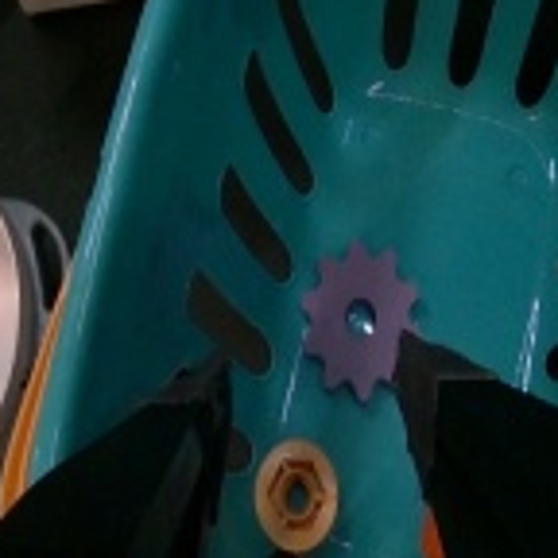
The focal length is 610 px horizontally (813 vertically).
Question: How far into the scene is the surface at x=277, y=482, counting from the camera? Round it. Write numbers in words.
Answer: Twenty-four centimetres.

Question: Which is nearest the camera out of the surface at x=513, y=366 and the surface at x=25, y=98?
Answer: The surface at x=513, y=366.

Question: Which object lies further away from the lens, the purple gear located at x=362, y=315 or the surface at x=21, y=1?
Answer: The surface at x=21, y=1.

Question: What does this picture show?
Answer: A teal plastic basket with slotted sides holds a purple gear and a round orange-tan piece with a hole, with dark gripper fingers reaching in.

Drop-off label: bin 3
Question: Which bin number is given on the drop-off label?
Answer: Bin 3

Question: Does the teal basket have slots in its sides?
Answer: Yes, it does.

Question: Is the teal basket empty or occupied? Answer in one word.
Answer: Occupied

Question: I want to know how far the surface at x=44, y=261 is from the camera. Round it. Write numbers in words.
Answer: Twenty-five centimetres.

